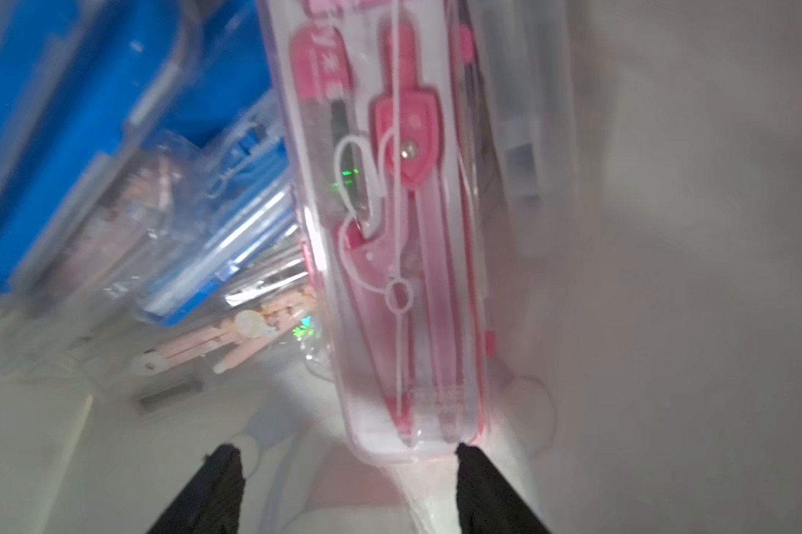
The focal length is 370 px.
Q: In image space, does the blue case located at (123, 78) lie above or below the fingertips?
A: above
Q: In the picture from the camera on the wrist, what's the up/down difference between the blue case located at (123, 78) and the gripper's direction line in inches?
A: up by 3.3 inches
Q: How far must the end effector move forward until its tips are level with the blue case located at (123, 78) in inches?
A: 1.9 inches
